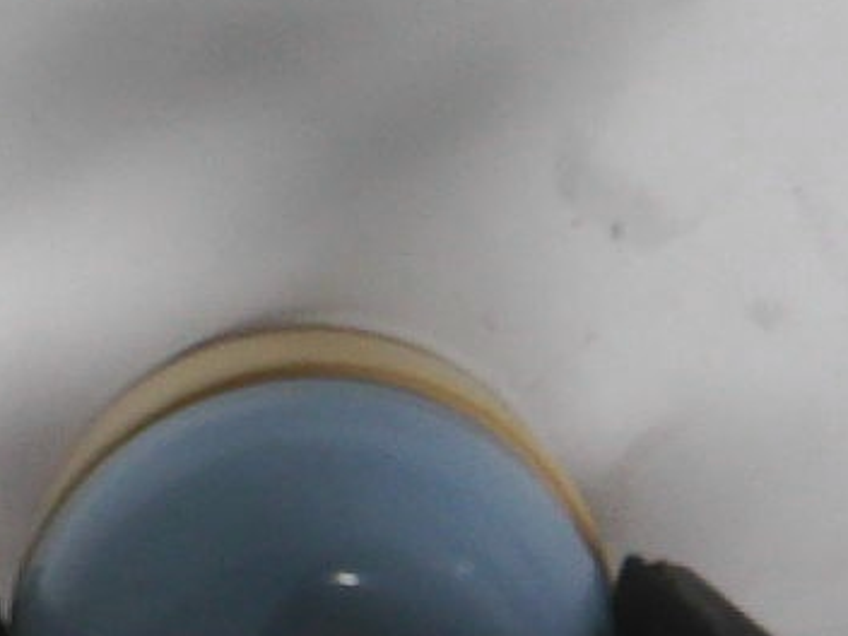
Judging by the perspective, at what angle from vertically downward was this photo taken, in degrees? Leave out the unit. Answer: 11
